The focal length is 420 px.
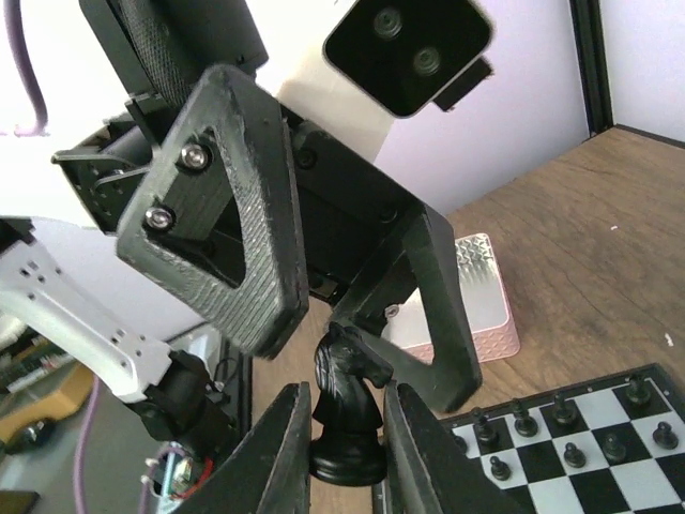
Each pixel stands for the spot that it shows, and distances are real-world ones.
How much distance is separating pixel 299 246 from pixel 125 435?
28.54 inches

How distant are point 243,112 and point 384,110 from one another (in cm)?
6.6

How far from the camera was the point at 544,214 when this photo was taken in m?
0.612

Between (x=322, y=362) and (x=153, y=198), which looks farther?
(x=153, y=198)

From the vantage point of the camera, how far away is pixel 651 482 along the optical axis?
306 millimetres

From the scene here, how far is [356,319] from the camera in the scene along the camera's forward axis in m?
0.166

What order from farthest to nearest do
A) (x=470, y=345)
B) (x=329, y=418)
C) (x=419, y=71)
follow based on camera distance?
(x=419, y=71), (x=470, y=345), (x=329, y=418)

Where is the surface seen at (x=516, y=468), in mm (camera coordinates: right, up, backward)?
(151, -181, -355)

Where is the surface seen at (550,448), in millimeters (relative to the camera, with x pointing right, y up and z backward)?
(180, -164, -354)

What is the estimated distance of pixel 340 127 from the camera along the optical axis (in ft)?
0.507

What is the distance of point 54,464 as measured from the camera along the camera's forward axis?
0.695 metres

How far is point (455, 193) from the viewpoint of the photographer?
79.3 cm

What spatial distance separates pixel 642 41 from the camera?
23.62 inches

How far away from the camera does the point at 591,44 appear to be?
26.53 inches

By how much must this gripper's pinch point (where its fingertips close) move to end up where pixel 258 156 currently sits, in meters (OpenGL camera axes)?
(-0.021, 0.058, -0.004)

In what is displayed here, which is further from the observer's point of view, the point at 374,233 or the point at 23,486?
the point at 23,486

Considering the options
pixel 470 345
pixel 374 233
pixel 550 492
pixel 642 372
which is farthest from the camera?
pixel 642 372

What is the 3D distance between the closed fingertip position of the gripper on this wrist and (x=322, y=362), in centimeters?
1.3

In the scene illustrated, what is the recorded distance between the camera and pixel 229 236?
14.0cm

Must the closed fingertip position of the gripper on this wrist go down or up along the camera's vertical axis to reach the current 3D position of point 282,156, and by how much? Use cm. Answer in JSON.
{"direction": "up", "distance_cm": 6.0}

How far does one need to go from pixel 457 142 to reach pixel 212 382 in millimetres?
578

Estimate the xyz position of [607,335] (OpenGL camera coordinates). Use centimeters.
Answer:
(27.4, -8.1, -42.5)

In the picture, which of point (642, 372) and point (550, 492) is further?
point (642, 372)

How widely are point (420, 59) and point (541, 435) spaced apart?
13.88 inches

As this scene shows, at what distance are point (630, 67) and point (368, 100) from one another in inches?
27.78

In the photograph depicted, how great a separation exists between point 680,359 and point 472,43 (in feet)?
1.295

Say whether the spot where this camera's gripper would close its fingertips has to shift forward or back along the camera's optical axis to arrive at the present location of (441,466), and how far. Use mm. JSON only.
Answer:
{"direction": "back", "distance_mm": 37}
